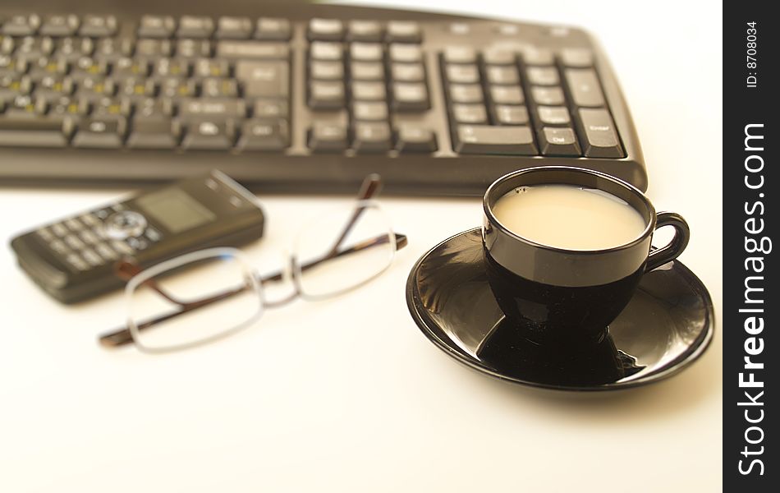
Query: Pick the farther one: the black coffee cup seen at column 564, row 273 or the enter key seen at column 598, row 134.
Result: Probably the enter key.
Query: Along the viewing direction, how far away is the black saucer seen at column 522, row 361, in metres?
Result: 0.472 m or so.
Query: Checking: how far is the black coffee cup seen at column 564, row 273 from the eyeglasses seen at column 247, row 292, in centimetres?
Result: ~14.4 cm
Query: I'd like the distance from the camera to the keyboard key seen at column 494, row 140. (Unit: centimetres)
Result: Depth: 58.5 cm.
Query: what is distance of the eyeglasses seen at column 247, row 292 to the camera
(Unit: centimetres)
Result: Close to 53.3 cm.
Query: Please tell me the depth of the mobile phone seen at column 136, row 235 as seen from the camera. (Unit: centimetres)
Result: 54.2 cm or so.
